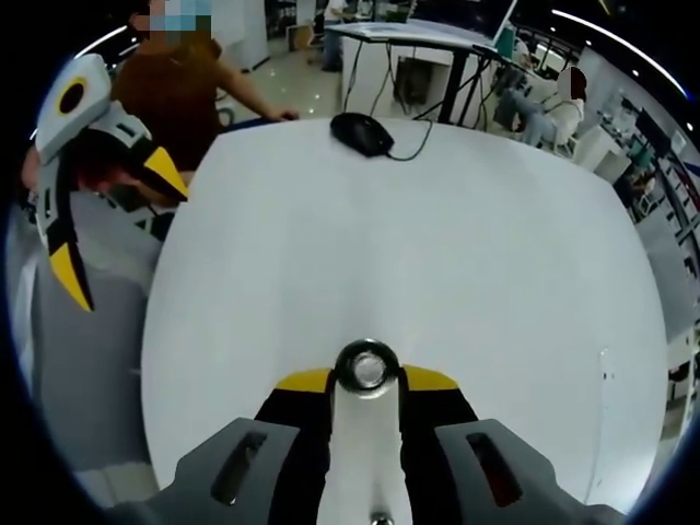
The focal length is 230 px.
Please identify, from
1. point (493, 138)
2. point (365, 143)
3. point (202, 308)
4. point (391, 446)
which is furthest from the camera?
point (493, 138)

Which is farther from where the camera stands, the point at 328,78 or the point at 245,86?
the point at 328,78

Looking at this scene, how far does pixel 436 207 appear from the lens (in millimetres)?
259

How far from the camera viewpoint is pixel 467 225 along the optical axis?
0.817 feet

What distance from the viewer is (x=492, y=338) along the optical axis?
19.0cm

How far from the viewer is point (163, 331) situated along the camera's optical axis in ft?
0.577

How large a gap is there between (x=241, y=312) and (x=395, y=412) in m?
0.162

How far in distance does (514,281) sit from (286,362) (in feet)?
0.815

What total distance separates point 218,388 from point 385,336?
0.526ft

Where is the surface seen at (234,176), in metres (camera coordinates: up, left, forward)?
(0.128, 0.175, 0.276)

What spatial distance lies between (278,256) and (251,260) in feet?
0.098

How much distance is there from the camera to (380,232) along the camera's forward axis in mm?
238

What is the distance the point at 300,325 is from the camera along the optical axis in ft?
0.629

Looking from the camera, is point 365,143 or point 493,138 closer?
point 365,143

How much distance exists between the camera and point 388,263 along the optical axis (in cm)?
22.3

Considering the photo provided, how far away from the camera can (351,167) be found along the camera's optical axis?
0.933ft

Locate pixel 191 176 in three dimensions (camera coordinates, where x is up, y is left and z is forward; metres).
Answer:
(0.198, 0.365, 0.383)
